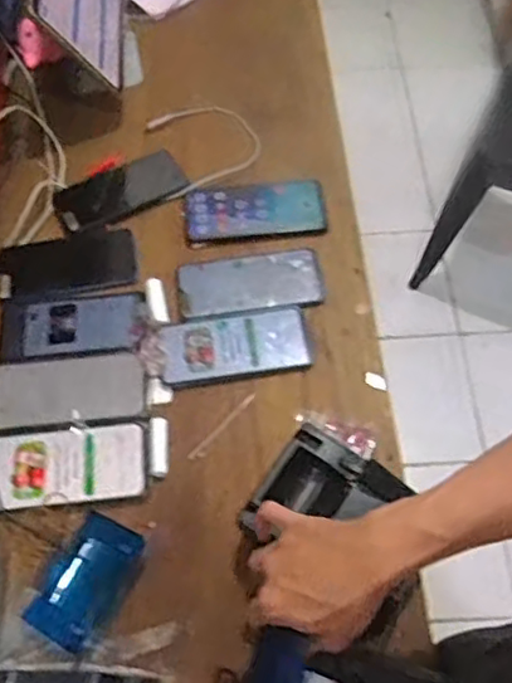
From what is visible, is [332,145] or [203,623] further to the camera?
[332,145]

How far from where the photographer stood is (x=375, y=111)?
191.1 cm

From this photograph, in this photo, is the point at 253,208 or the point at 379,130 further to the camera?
the point at 379,130

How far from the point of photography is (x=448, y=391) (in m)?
1.544

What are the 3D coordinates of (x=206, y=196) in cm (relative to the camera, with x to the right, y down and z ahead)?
(-6.0, -17.7, 86.8)

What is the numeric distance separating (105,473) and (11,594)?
0.433ft

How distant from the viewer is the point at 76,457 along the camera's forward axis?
0.730m

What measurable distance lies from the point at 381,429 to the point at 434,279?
1.022 meters

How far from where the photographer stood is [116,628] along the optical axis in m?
0.665

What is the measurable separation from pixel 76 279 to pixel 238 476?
29.5 cm

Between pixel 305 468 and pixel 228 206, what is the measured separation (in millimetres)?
341

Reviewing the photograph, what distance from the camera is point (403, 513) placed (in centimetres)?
52.0

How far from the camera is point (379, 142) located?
75.22 inches

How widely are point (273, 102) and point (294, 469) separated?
0.508 meters

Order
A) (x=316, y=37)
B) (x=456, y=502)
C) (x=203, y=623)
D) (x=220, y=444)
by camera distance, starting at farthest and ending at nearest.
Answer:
(x=316, y=37)
(x=220, y=444)
(x=203, y=623)
(x=456, y=502)

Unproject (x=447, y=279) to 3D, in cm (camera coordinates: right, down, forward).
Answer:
(44.5, -14.6, 168.1)

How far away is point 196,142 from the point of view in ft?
2.987

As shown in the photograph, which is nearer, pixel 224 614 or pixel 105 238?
pixel 224 614

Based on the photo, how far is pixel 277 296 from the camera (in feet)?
2.676

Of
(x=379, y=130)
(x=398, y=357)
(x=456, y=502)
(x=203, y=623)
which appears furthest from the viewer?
(x=379, y=130)

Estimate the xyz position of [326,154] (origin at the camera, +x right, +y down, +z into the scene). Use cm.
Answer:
(9.1, -24.2, 91.4)

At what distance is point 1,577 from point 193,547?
0.577ft

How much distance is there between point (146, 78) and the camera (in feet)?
3.213
